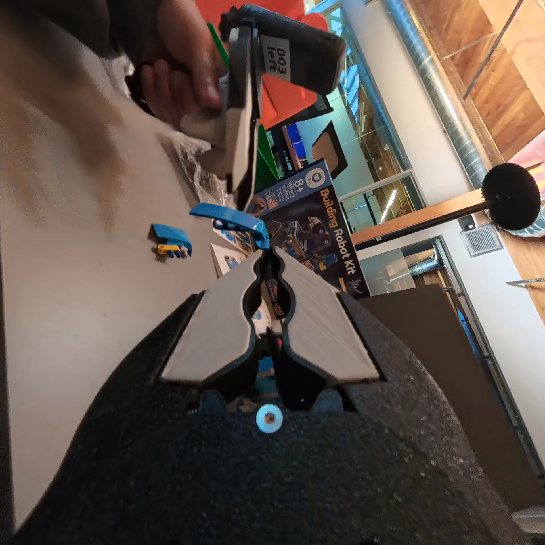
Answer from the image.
Input: Please tell me the depth of pixel column 539, row 221 as seen from the camera. Reply in plain English.
Output: From where the picture was taken, pixel column 539, row 221 is about 2.08 m away.
Input: Can you measure pixel column 413, row 6 to pixel column 152, row 232? Reply in plain English.
Output: The estimated distance from pixel column 152, row 232 to pixel column 413, row 6 is 4.91 m.
Input: Of pixel column 407, row 140 and pixel column 262, row 381, which lies nearer to the camera? Reply in plain English.
Output: Depth-wise, of pixel column 407, row 140 and pixel column 262, row 381, the nearer is pixel column 262, row 381.
Input: What's the depth of pixel column 475, row 61 in this frame? Reply in plain English.
Output: The z-distance from the camera to pixel column 475, row 61 is 3.13 m.
Input: is pixel column 413, row 6 nearer to camera compared to pixel column 348, row 307
(Y/N)
Output: N
Input: How far back from the lens is pixel column 152, row 232? Reply in plain English.
Output: Looking through the camera, pixel column 152, row 232 is about 0.26 m away.
